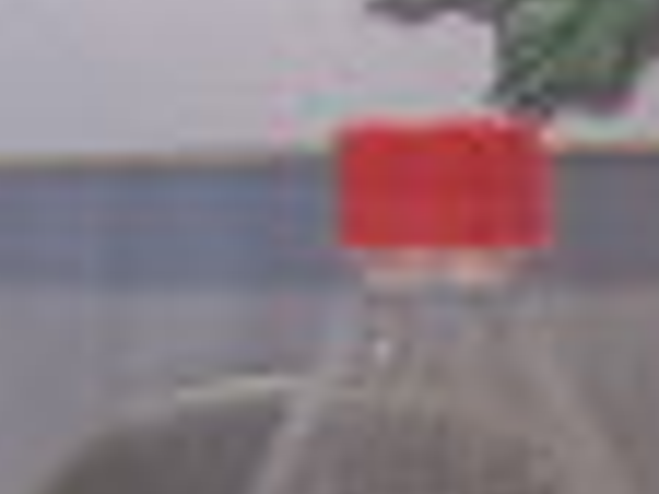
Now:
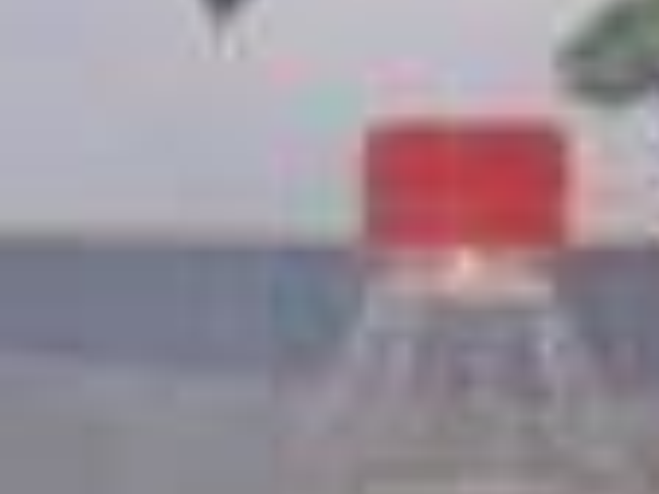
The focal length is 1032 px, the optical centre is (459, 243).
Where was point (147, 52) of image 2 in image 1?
out of view
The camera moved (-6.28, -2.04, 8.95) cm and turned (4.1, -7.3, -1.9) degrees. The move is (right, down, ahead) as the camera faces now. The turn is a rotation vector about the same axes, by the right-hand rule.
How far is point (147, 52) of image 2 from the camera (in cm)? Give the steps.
In image 1: out of view, so can't triangulate
Depth by eye ≈ 123.4 cm
